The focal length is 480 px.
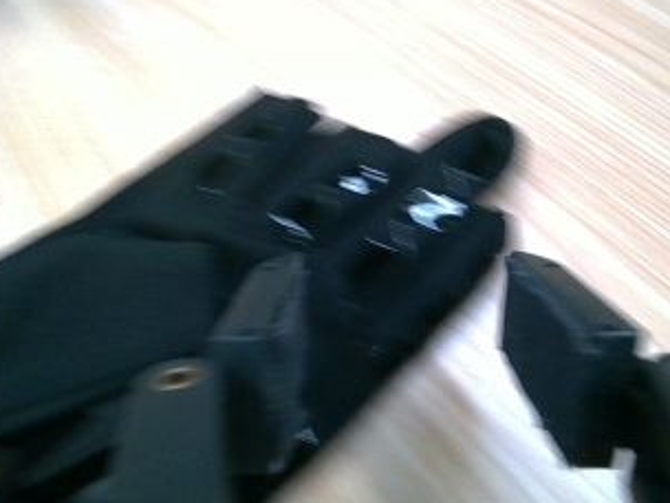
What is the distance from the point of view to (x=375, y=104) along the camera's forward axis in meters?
0.17

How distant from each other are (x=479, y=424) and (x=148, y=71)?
167 millimetres

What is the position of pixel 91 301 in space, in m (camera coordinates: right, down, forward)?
(-0.050, 0.010, 0.102)

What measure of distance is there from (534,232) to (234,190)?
90 mm

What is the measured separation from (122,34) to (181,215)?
107mm

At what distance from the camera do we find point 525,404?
4.69 inches

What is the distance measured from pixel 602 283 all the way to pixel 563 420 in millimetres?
76

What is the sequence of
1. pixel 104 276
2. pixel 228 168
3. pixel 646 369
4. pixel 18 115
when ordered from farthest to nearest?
pixel 18 115 → pixel 228 168 → pixel 104 276 → pixel 646 369

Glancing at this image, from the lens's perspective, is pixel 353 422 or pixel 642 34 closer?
pixel 353 422

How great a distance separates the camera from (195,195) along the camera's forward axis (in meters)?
0.14

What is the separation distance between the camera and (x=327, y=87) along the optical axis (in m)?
0.18

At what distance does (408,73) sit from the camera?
7.12 inches

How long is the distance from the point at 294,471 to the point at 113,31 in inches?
7.11

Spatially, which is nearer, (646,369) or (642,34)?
(646,369)

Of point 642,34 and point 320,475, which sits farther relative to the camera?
point 642,34

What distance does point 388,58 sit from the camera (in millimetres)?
185

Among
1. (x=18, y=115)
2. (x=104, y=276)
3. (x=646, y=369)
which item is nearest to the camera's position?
(x=646, y=369)

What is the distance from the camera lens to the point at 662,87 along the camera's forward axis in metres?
0.17

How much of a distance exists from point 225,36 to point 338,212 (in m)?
0.11

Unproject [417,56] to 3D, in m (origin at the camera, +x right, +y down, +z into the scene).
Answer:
(0.032, -0.076, 0.186)

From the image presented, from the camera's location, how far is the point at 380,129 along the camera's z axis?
16.7cm

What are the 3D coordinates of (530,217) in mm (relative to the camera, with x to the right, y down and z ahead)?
(61, -11, 147)

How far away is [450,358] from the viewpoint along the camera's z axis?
0.413 feet
